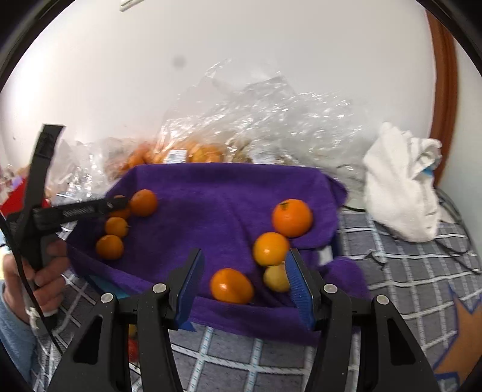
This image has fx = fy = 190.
Suppose you tipped the photo onto its side so its top edge faced right. Which of the pale yellow fruit seen at (276, 278) or the larger orange seen at (291, 218) would sit nearer the right edge?
Answer:
The larger orange.
If this image were projected onto a see-through screen, is the white cloth seen at (401, 187) on the right or left for viewers behind the screen?
Answer:
Left.
If a curtain were drawn across the photo starting from the right edge, would the white cloth seen at (401, 187) be hidden before the centre is?
Answer:
Yes.
